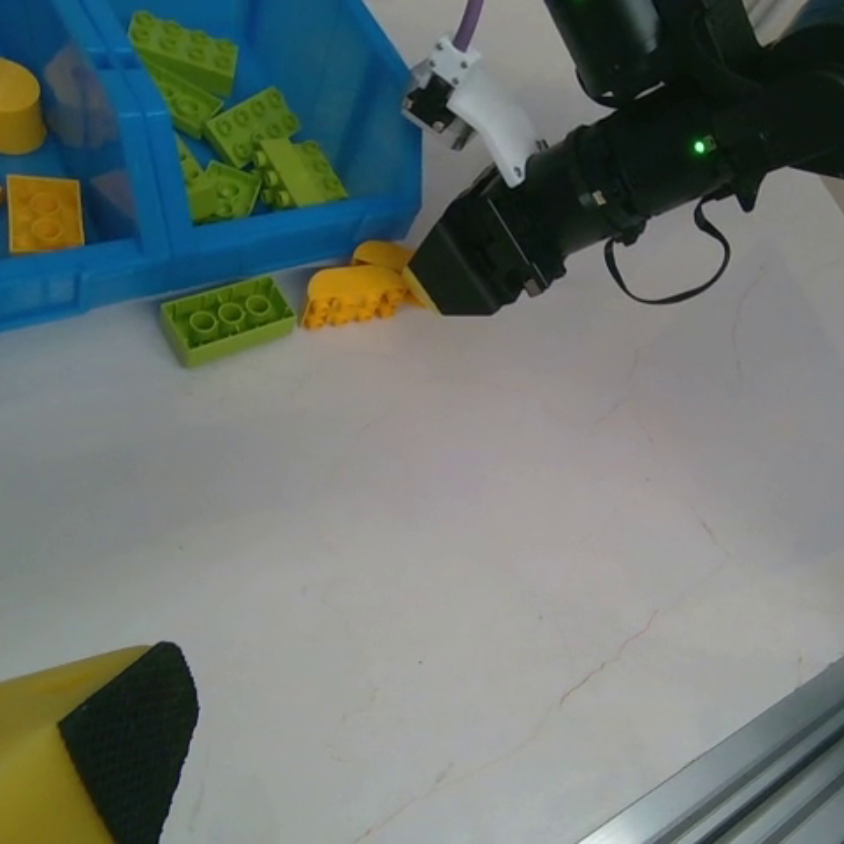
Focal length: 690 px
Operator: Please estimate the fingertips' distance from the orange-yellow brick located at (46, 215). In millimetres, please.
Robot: It's 378 mm.
